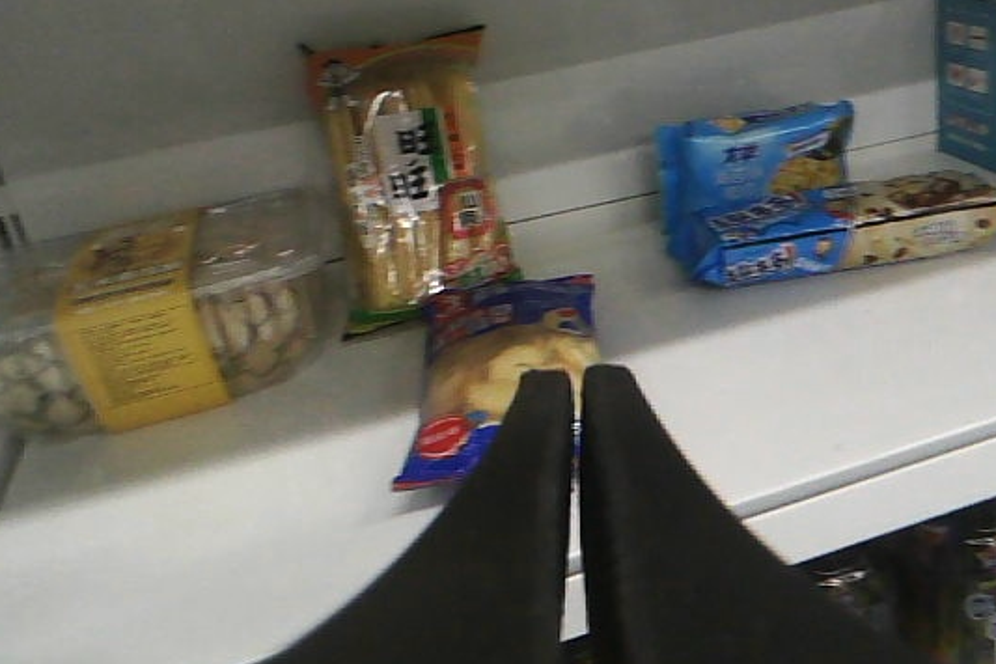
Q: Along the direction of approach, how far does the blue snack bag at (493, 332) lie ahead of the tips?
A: around 0.39 m
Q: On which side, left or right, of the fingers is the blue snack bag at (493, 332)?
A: left
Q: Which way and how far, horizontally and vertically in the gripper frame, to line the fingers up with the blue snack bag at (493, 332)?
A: left: 0.04 m; down: 0.20 m
